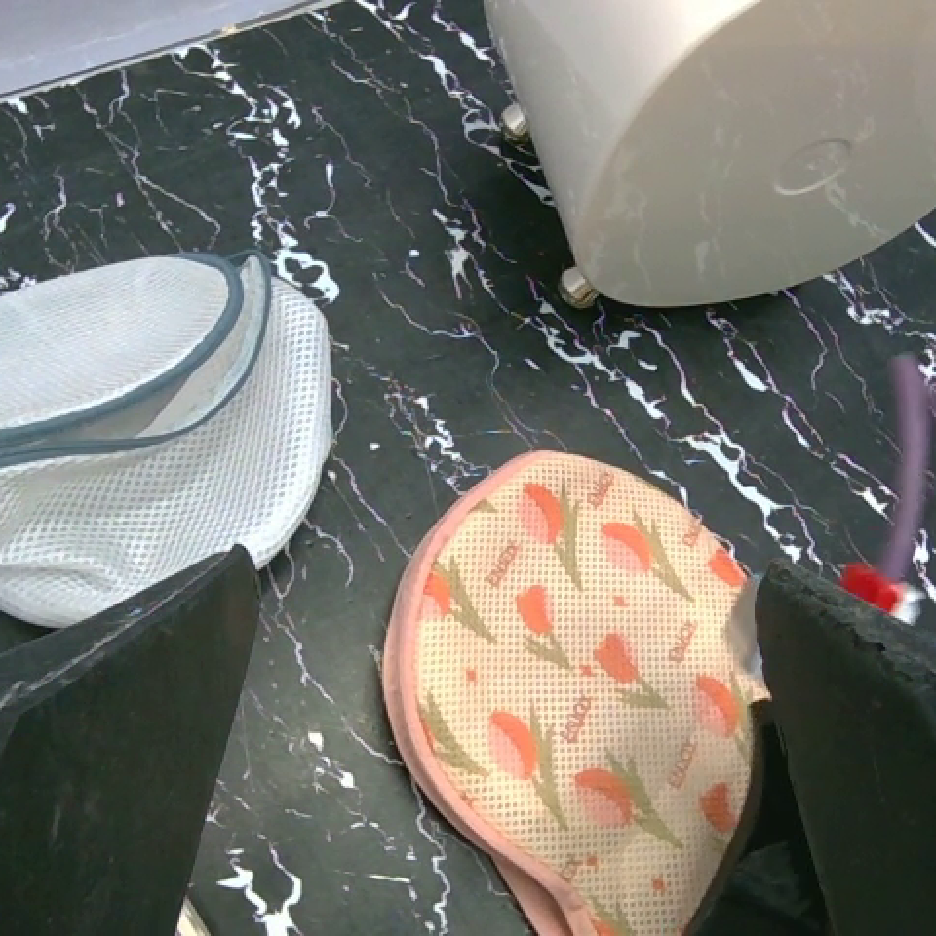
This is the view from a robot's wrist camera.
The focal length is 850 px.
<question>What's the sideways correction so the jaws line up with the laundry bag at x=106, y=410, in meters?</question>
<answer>0.152 meters left</answer>
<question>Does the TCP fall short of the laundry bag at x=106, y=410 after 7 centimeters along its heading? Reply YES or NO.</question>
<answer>YES</answer>
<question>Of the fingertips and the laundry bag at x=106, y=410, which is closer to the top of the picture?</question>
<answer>the laundry bag at x=106, y=410</answer>
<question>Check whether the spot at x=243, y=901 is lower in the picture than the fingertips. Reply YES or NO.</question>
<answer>YES</answer>
